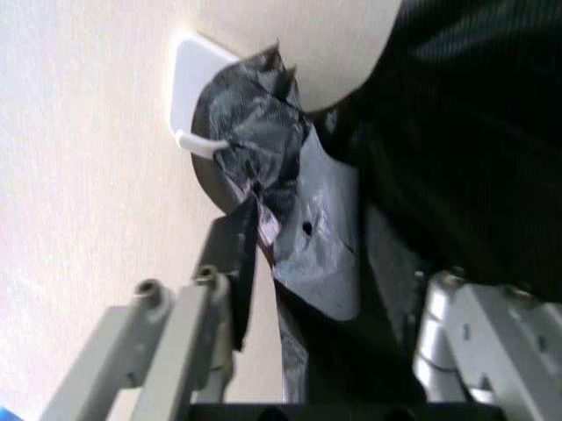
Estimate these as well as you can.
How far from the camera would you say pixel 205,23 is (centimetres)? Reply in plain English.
Pixel 205,23 appears at a camera distance of 15.2 centimetres.
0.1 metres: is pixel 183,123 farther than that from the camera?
yep
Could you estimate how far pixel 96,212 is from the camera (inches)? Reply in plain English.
In camera coordinates, pixel 96,212 has a depth of 9.5 inches.
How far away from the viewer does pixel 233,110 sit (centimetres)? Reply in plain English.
The range from the camera to pixel 233,110 is 13.2 centimetres.
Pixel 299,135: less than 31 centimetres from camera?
yep
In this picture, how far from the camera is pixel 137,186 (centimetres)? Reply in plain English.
The camera sees pixel 137,186 at a depth of 21.5 centimetres.
